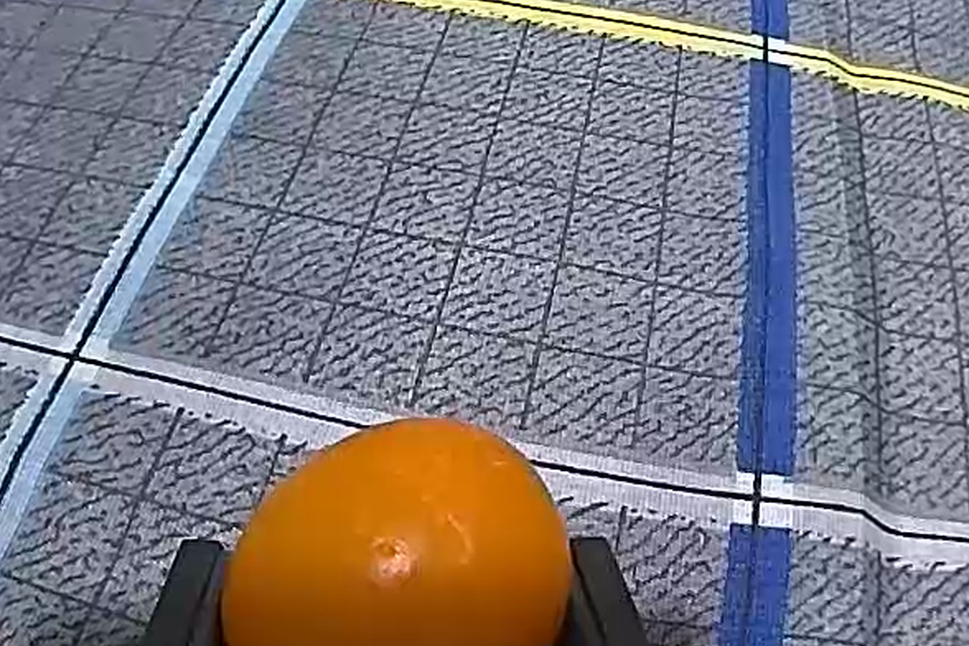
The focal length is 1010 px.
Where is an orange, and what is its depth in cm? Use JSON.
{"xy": [396, 572], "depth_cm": 9.7}
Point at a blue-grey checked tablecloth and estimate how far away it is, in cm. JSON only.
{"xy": [559, 114], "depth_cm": 18.5}
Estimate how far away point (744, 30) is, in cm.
20.2
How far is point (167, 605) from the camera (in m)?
0.10
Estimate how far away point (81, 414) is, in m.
0.14
